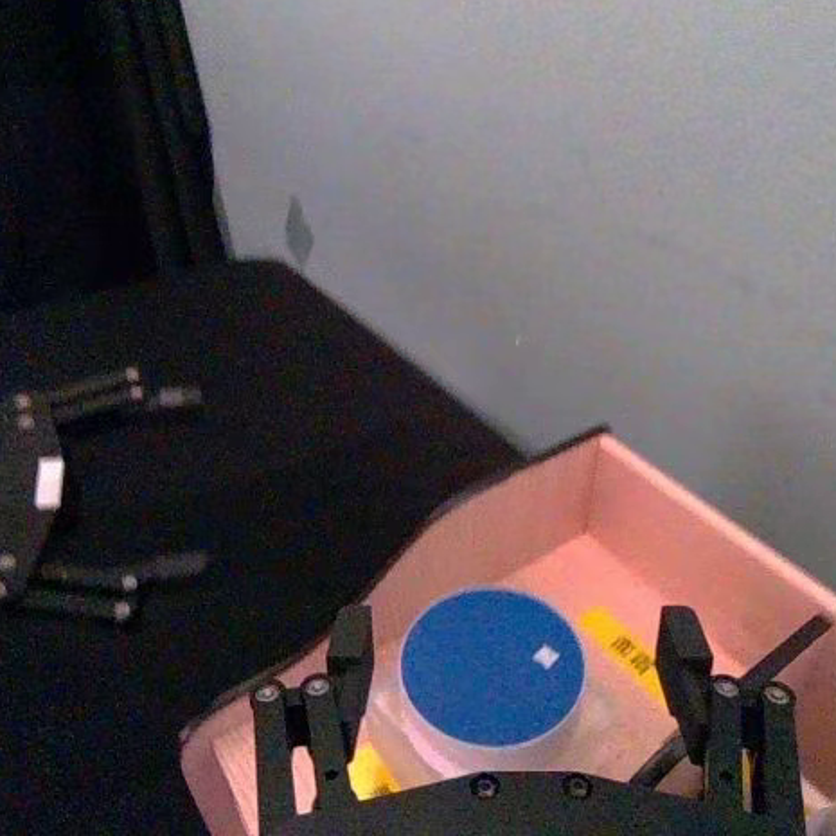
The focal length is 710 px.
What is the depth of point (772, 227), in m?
0.297
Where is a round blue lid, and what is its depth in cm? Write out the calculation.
Location: (489, 667)
Edge pixels: (401, 667), (585, 667)
Size in pixels = 585 − 401 = 184 px
Physical size ≈ 5.2 cm
Depth = focal length × physical size ÷ size in pixels = 710 × 5.2 ÷ 184 = 20.1 cm
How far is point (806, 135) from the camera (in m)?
0.271
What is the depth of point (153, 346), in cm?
61.4
